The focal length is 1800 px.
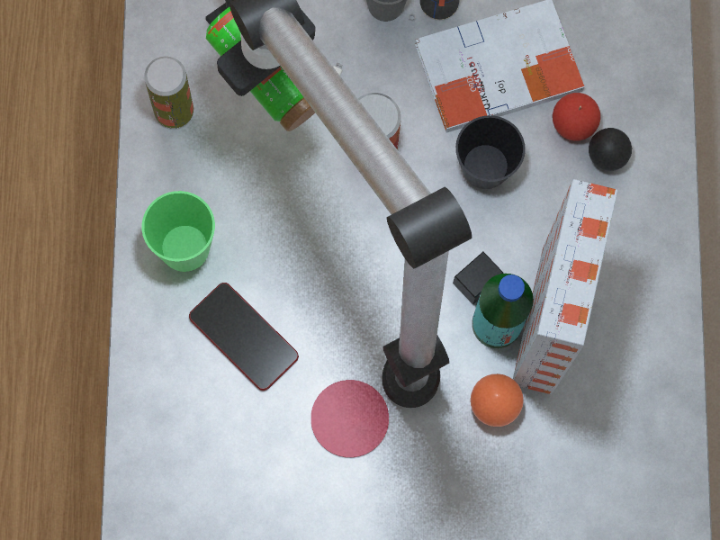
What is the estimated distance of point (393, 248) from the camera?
2.350 meters

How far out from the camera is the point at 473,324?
7.548 feet

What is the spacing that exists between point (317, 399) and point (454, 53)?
50.0 centimetres

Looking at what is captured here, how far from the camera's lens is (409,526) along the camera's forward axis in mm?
2260

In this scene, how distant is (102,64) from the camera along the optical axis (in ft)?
10.739

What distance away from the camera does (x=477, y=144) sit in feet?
7.798

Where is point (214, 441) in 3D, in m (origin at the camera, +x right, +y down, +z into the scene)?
(-0.184, 0.218, 2.283)

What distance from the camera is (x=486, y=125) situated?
2336 millimetres

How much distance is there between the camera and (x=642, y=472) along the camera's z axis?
2282mm

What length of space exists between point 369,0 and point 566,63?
27.7 centimetres

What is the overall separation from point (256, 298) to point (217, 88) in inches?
11.54

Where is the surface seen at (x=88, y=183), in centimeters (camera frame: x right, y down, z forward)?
(-48.5, -15.5, 321.6)

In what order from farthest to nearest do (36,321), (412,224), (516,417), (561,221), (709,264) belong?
(36,321)
(709,264)
(516,417)
(561,221)
(412,224)

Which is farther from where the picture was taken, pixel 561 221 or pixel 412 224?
pixel 561 221

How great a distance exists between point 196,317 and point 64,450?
0.873 meters

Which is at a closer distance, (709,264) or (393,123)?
(393,123)

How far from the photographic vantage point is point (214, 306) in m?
2.318
